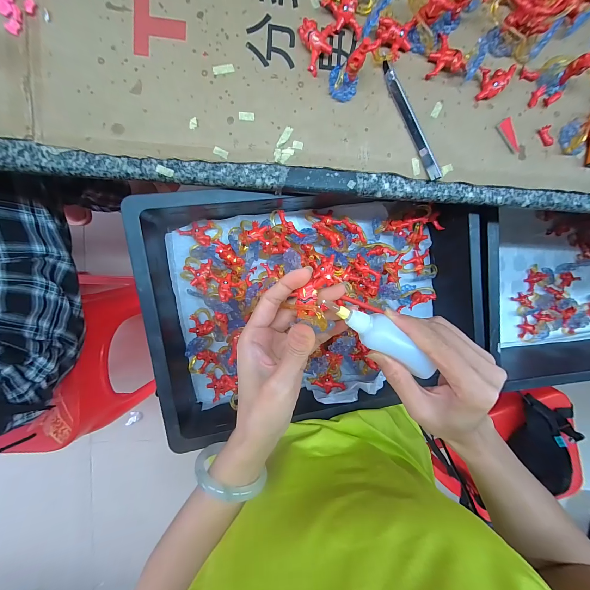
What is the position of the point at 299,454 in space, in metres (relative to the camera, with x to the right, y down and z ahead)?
(0.005, 0.178, 0.301)

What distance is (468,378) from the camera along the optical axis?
18.9 cm

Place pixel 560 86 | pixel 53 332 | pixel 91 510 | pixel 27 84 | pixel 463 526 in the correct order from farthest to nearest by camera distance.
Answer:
pixel 91 510, pixel 53 332, pixel 560 86, pixel 27 84, pixel 463 526

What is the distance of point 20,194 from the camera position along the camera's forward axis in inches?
15.68

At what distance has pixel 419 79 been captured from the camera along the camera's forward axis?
11.89 inches

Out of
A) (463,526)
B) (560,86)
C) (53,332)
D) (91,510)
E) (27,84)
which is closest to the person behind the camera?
(463,526)

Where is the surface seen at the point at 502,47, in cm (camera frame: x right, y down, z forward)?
(23.3, -27.8, 30.3)

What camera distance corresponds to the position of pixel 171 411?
32.9cm

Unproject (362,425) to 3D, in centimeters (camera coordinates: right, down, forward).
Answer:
(8.6, 16.8, 34.8)

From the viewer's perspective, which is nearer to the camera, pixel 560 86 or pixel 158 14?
pixel 158 14

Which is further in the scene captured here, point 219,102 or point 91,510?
point 91,510

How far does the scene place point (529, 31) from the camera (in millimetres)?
294

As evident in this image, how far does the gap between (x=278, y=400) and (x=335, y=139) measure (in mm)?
272

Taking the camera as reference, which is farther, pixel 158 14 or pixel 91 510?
pixel 91 510

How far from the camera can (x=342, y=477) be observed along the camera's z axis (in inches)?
10.56

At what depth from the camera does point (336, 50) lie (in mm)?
290

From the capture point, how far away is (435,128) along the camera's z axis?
308mm

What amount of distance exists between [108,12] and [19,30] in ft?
0.275

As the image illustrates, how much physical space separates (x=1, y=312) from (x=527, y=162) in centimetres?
71.7

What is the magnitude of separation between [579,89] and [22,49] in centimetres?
60.2

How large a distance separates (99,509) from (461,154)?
168.7 cm

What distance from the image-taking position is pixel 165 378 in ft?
1.064

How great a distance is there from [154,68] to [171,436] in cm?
40.7
